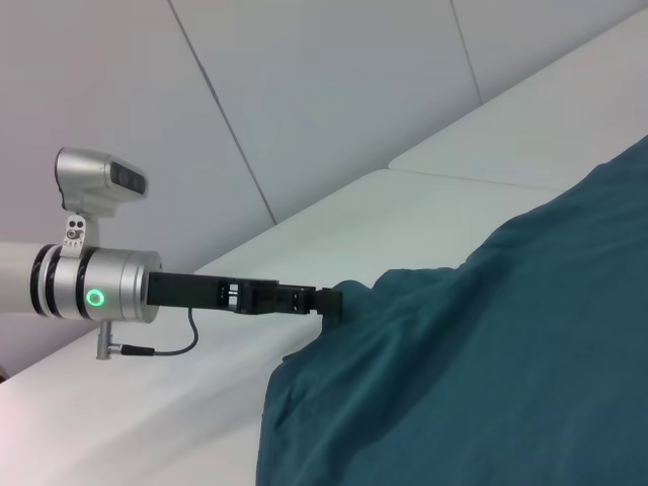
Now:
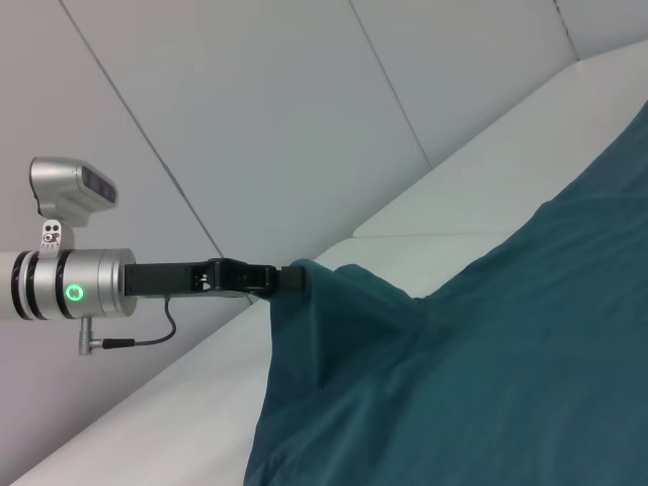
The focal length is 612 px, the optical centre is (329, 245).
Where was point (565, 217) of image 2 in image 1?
[621, 183]
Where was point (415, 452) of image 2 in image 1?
[432, 412]
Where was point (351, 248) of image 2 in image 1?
[387, 180]
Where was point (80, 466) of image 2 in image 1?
[98, 362]
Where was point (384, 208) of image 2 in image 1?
[426, 140]
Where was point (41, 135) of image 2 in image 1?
[81, 22]
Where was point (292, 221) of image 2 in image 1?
[329, 143]
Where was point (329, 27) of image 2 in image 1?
out of view
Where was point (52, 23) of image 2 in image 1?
out of view
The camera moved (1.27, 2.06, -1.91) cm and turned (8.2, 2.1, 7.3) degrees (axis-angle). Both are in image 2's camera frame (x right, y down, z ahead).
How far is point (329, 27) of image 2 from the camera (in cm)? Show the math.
Match in image 1: out of view, so can't triangulate
Depth by eye ≈ 94.7 cm
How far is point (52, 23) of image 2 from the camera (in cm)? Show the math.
Match in image 1: out of view, so can't triangulate
Depth by eye ≈ 77.4 cm
